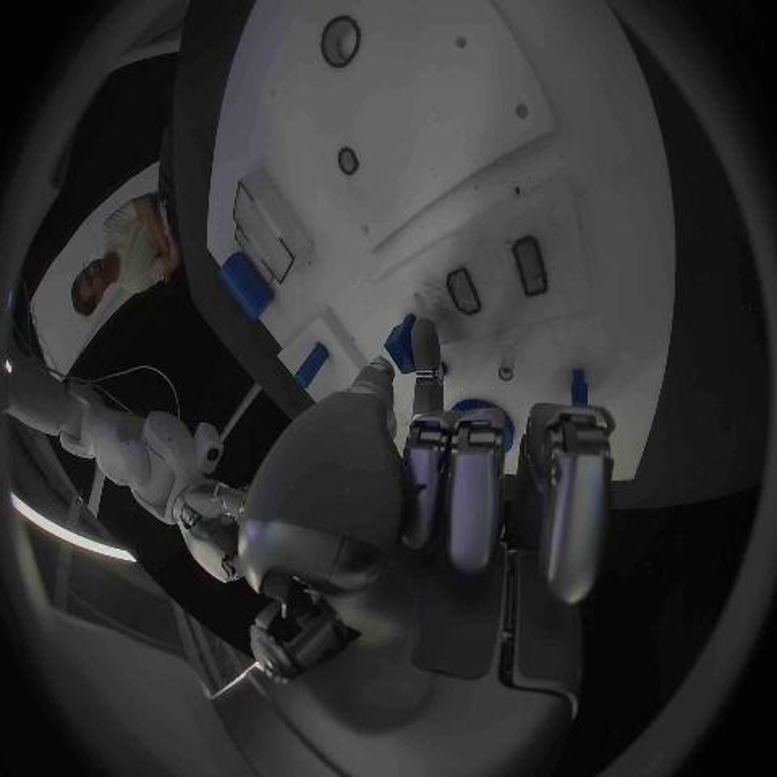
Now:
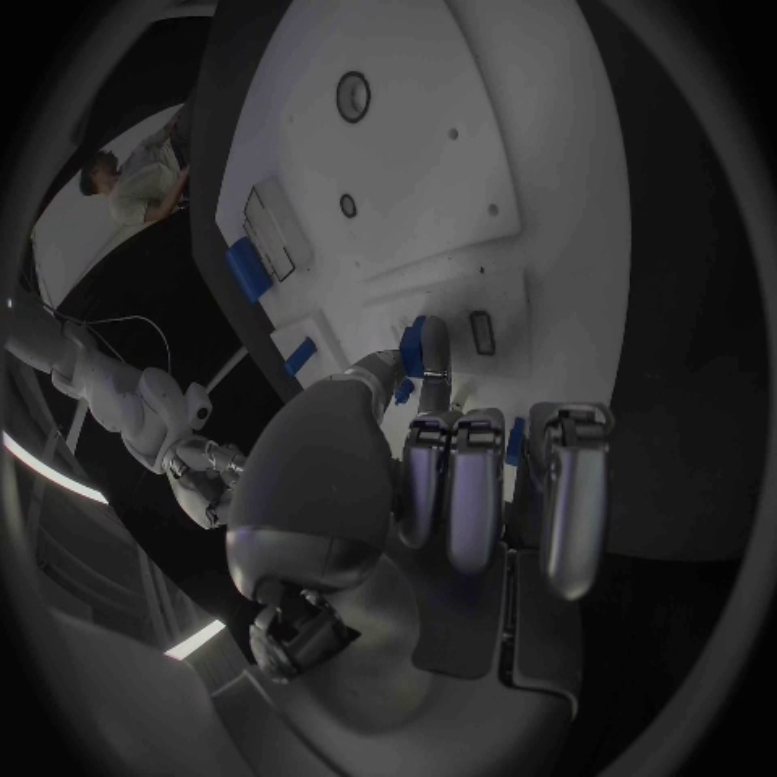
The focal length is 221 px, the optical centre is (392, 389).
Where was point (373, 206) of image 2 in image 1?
[377, 149]
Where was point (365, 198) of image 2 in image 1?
[365, 147]
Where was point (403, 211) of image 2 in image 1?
[415, 141]
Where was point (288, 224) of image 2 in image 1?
[282, 213]
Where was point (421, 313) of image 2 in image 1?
[449, 266]
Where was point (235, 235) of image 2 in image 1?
[228, 251]
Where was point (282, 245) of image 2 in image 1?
[277, 236]
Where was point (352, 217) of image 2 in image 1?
[353, 173]
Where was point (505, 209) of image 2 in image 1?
[535, 106]
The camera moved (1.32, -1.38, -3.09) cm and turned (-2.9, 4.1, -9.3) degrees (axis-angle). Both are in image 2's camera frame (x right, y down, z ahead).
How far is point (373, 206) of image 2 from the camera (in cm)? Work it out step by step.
Match in image 1: (377, 149)
Lens distortion: too large to triangulate
Depth: about 10.7 cm
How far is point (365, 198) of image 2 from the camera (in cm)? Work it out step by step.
Match in image 1: (365, 147)
Lens distortion: too large to triangulate
Depth: about 10.6 cm
